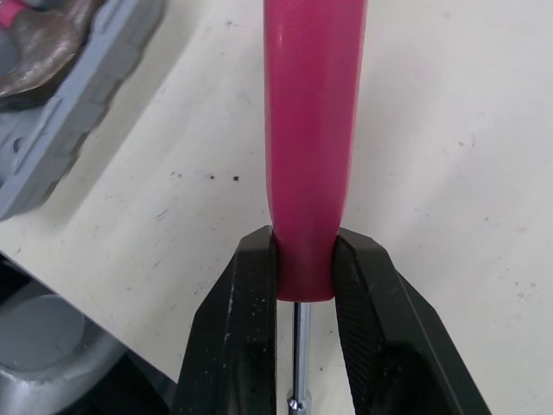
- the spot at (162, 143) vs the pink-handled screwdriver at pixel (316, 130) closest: The pink-handled screwdriver at pixel (316, 130).
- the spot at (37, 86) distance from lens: 12cm.
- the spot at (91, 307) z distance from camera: 15cm.
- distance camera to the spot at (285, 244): 9cm.
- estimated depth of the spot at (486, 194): 12cm.
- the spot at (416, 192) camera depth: 12cm.
